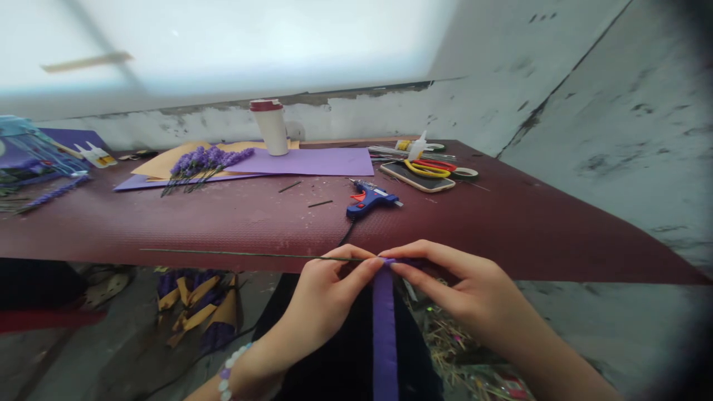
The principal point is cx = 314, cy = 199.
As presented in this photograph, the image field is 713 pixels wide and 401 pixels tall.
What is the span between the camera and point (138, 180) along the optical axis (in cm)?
48.3

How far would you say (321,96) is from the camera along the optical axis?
2.064ft

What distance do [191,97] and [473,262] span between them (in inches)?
36.90

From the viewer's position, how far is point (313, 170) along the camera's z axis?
1.552 ft

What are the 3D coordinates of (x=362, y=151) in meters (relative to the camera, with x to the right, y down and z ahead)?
(0.153, -0.203, 0.559)

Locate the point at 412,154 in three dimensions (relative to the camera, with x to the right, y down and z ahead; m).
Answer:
(0.269, -0.164, 0.480)

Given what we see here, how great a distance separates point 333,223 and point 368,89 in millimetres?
660

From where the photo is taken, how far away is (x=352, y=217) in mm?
290

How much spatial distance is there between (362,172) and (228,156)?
1.382 ft

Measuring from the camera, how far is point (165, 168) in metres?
0.506

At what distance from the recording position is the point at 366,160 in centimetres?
49.6

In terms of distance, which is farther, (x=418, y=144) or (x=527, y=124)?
(x=527, y=124)

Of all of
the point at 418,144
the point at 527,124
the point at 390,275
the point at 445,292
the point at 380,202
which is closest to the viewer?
the point at 445,292

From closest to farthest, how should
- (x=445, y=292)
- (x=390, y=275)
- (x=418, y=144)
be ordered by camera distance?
(x=445, y=292), (x=390, y=275), (x=418, y=144)

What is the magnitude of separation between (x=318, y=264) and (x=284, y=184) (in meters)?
0.299

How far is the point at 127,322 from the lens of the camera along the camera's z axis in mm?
928

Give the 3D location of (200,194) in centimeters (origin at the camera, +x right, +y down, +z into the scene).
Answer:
(-26.3, -1.5, 41.3)

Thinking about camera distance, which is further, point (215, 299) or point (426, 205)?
point (215, 299)

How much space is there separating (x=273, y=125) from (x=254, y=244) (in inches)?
17.28

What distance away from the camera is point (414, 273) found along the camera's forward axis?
15.7 centimetres

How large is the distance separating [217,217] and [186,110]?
668 millimetres

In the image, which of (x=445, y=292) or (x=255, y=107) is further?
(x=255, y=107)

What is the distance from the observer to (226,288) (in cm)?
99.1
